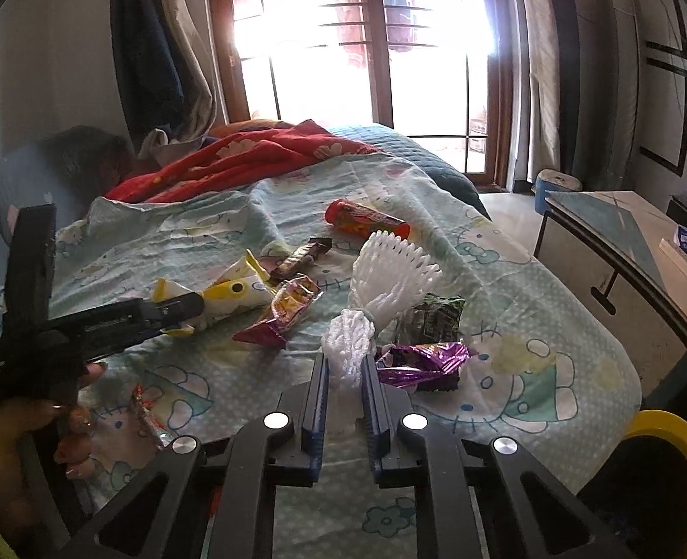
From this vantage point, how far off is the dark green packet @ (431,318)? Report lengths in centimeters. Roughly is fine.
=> Approximately 19 cm.
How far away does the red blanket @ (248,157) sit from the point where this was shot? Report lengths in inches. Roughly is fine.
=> Approximately 20 in.
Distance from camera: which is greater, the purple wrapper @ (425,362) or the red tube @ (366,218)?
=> The red tube.
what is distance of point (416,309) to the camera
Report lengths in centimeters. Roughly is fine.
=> Approximately 19 cm.
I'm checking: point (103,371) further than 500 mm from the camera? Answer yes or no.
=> No.
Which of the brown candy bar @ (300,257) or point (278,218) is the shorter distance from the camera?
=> The brown candy bar @ (300,257).
